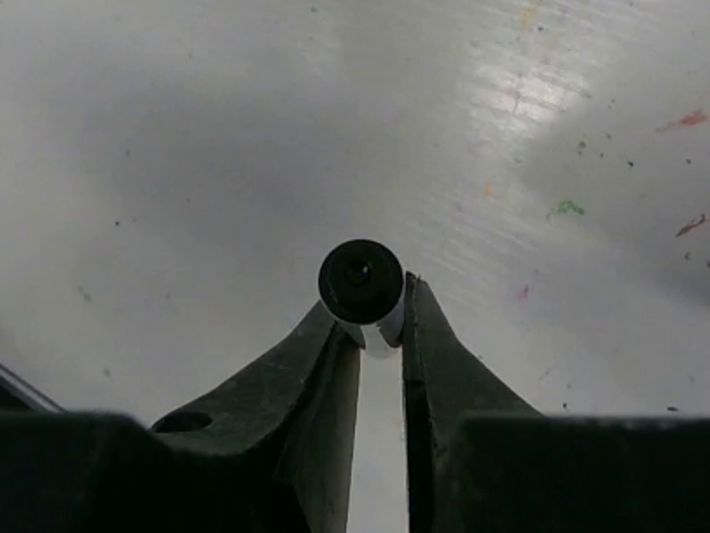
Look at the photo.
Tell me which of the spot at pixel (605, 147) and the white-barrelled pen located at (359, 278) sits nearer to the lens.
That's the white-barrelled pen located at (359, 278).
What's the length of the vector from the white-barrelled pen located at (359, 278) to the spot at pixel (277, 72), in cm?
About 11.7 cm, straight-line.
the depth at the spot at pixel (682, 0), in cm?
Somewhere near 14.6 cm.
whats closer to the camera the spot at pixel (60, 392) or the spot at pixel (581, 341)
Closer: the spot at pixel (581, 341)
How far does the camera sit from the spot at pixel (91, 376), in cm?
Roughly 34.4 cm from the viewpoint.
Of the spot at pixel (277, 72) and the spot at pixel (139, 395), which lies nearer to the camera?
That's the spot at pixel (277, 72).
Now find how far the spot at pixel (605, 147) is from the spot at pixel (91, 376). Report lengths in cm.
Looks like 27.1 cm.
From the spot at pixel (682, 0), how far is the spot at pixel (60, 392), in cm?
33.8 cm or so.
